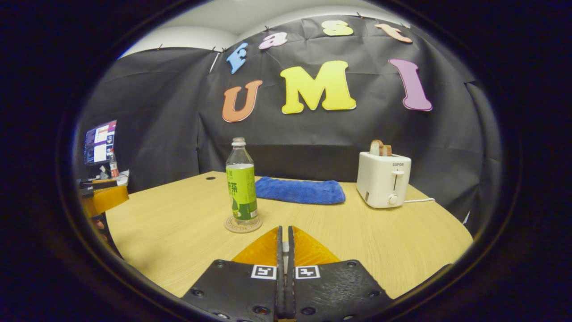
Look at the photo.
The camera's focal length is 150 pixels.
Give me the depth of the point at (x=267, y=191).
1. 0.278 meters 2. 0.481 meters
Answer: 2. 0.481 meters
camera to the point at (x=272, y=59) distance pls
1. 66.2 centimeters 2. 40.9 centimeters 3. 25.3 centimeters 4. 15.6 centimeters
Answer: 1. 66.2 centimeters
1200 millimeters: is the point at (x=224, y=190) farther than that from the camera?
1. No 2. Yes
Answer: 1. No
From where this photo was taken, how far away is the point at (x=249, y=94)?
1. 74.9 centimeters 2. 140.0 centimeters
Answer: 1. 74.9 centimeters
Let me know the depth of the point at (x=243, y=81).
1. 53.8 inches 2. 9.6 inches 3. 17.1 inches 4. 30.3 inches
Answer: 4. 30.3 inches
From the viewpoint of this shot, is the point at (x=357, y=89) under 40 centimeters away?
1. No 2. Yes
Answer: 1. No
